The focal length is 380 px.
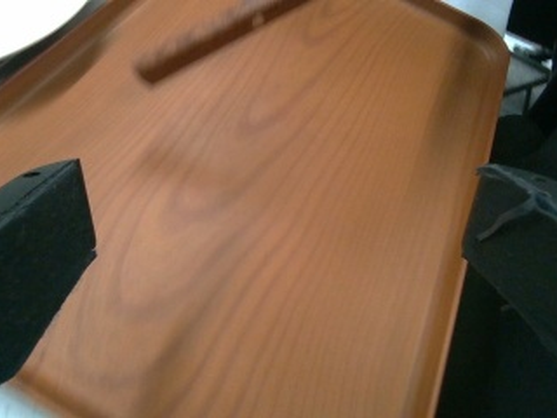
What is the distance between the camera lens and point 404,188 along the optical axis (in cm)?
24.0

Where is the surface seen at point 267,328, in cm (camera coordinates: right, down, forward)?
(-0.6, 5.7, 18.1)

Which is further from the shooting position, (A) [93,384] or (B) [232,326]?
(B) [232,326]

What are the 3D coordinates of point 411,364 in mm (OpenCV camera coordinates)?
(65, 77, 190)

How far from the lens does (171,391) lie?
159mm

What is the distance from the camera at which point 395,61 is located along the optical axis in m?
0.293

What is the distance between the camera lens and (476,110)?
289mm

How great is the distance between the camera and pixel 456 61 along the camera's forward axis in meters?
0.311

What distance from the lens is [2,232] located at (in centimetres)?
5.8

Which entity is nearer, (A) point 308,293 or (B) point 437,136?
(A) point 308,293

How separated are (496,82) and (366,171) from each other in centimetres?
15.0

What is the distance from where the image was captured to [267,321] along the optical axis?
0.598 ft

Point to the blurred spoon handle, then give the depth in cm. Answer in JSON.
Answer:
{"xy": [214, 40], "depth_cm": 17.2}

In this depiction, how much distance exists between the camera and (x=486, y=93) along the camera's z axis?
0.299 m

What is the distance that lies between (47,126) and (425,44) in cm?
28.4

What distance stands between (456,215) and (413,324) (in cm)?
7.9

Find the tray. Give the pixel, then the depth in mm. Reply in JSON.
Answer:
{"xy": [275, 175], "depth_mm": 221}

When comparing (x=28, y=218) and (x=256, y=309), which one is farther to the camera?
(x=256, y=309)

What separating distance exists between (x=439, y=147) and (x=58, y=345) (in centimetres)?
25.1
